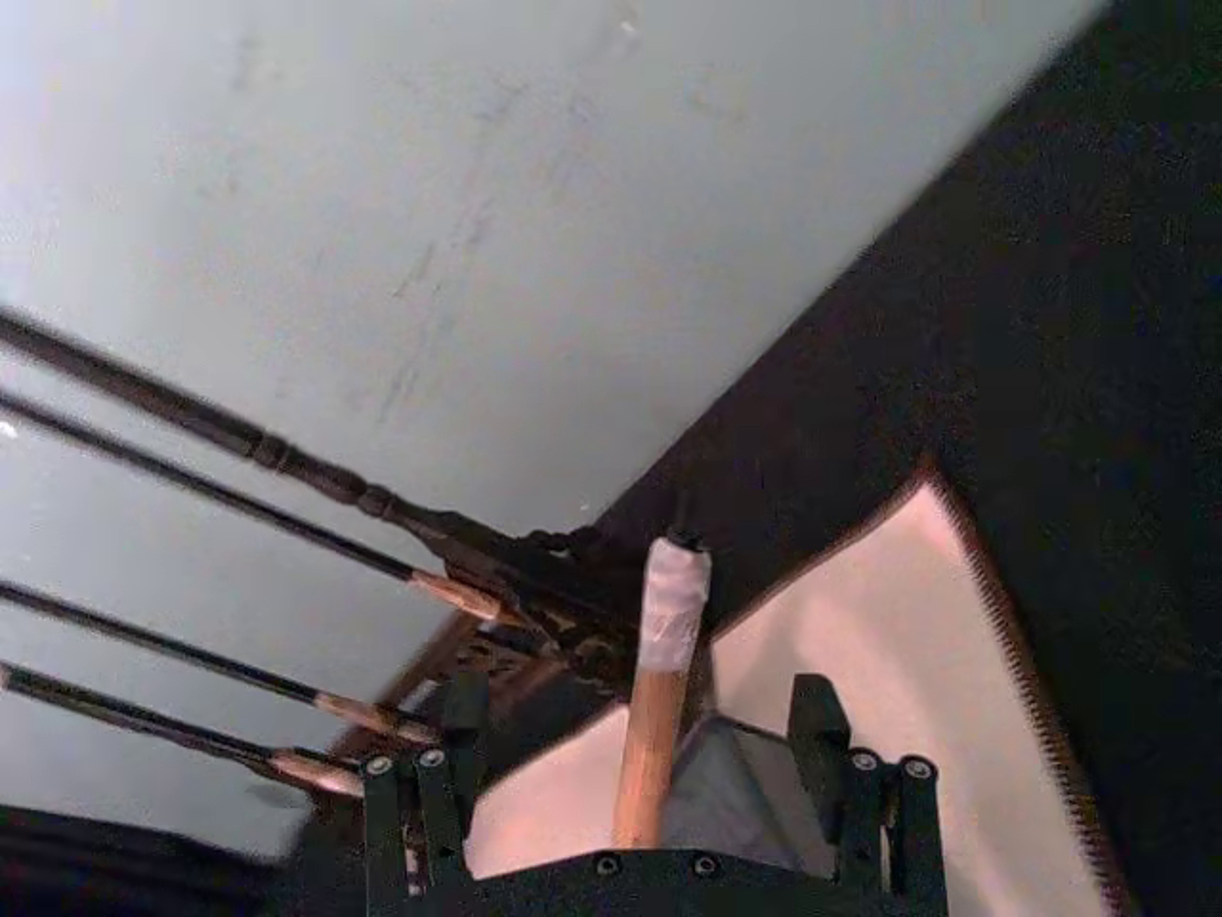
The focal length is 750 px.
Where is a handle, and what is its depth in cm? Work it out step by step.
Pixel: (653, 734)
Endpoints: (632, 689), (685, 697)
Span in pixels = √((685 − 632)² + (697 − 689)²) = 54 px
Actual span ≈ 1.3 cm
Depth = focal length × actual span / span in pixels = 750 × 1.3 / 54 = 18.1 cm
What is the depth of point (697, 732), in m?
0.244
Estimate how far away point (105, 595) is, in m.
0.606
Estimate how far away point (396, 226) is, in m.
0.379
